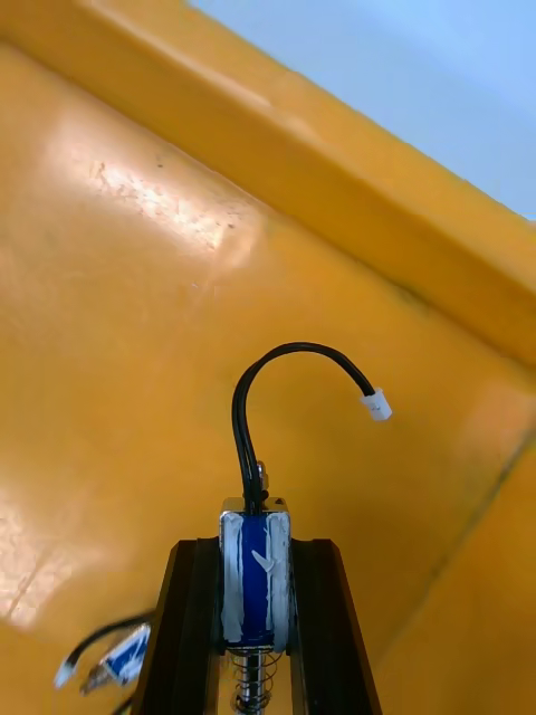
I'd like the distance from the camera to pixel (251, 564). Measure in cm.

Around 9.2 cm.

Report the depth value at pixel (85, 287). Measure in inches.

Around 7.3 in.

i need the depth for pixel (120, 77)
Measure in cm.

Around 14.7 cm.

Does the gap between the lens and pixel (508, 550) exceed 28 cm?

No.

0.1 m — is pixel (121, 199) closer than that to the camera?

No.

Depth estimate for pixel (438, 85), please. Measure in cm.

Around 18.2 cm.

